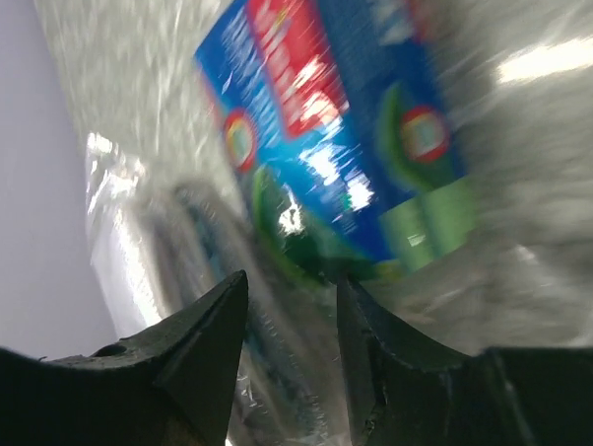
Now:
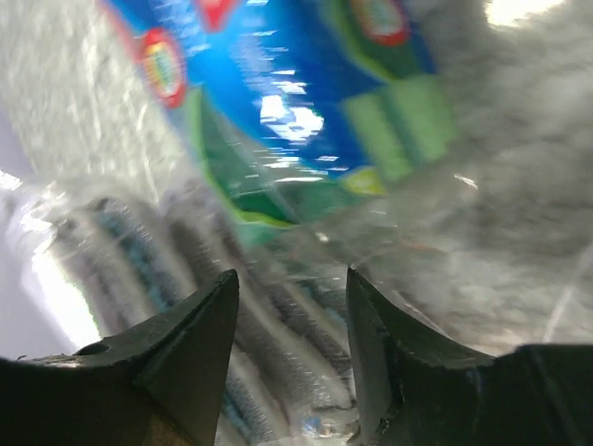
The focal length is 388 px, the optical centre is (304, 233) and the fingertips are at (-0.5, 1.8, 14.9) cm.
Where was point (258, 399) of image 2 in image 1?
[273, 410]
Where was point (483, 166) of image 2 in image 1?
[494, 255]
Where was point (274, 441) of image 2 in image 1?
out of view
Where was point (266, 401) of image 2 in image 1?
[280, 412]
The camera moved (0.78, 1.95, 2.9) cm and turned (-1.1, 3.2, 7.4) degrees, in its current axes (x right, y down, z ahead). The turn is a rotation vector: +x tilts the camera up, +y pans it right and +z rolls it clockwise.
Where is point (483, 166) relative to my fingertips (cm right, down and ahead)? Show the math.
Same point in image 1: (494, 255)
Lens distortion: small
Without the rotation = (494, 255) rotated by (1.1, -3.2, -7.4) degrees = (469, 224)
Disparity in y = 224 − 166 = 58 px
Pixels from centre = 224 − 233 = -9 px
Depth = (focal length × move down − pixels from centre × move ahead) ÷ disparity = (388 × 1.95 − (-9) × 2.9) ÷ 58 = (756.6 − (-26.1)) ÷ 58 = 782.7 ÷ 58 = 13.5 cm
Right of the camera = (x − centre x) × depth ÷ focal length = (483 − 304) × 13.5 ÷ 388 = 6.2 cm
Down from the camera = (y − centre y) × depth ÷ focal length = (166 − 233) × 13.5 ÷ 388 = -2.3 cm
Offset = (right, down, depth) − fingertips = (6.2, -2.3, 13.5) − (-0.5, 1.8, 14.9) = (6.7, -4.1, -1.4) cm
Between the fingers? no
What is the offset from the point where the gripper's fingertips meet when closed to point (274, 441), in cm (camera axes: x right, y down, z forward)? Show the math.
Same point in image 1: out of view, so can't triangulate
Estimated depth ≈ 16.1 cm
Right of the camera = (x − centre x) × depth ÷ focal length = (274 − 304) × 16.1 ÷ 388 = -1.2 cm
Down from the camera = (y − centre y) × depth ÷ focal length = (441 − 233) × 16.1 ÷ 388 = 8.6 cm
Offset = (right, down, depth) − fingertips = (-1.2, 8.6, 16.1) − (-0.5, 1.8, 14.9) = (-0.7, 6.8, 1.2) cm
Between the fingers? no
